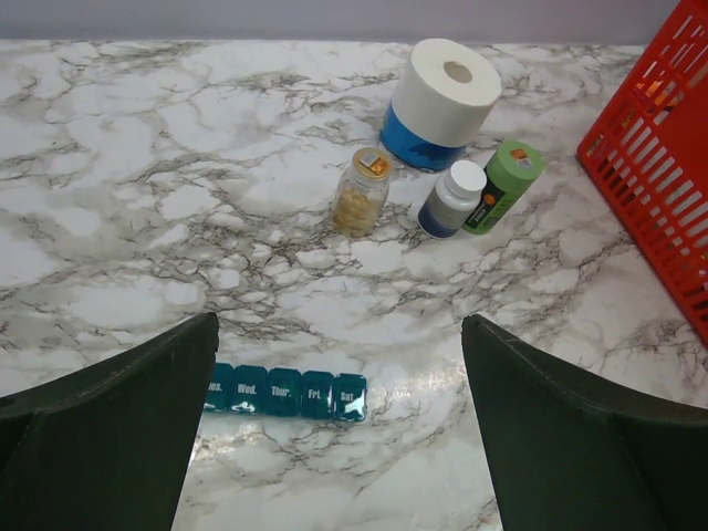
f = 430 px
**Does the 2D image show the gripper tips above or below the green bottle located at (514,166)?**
The gripper tips appear below the green bottle located at (514,166) in the 2D image.

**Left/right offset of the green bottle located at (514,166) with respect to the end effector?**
Best guess: 16.2 cm right.

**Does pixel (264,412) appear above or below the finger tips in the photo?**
Pixel (264,412) appears below the finger tips in the photo.

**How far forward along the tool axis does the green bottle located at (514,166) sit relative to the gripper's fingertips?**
About 27.0 cm along the axis.

